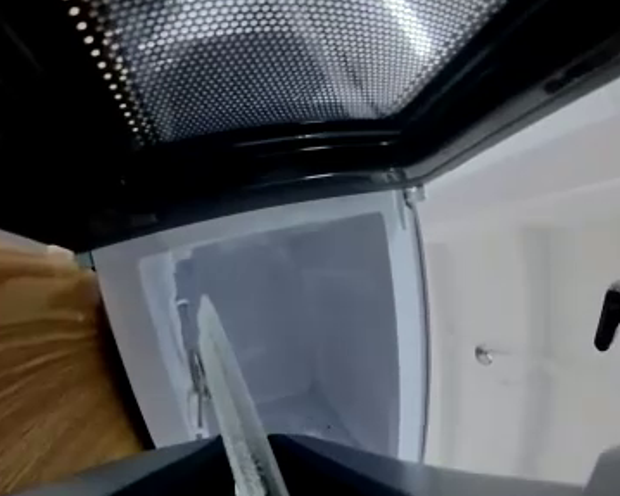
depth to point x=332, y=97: 9.7 centimeters.
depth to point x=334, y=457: 6.3 centimeters.
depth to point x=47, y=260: 9.5 centimeters.
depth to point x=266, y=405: 36.1 centimeters.
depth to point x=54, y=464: 5.3 centimeters.
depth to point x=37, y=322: 7.7 centimeters.
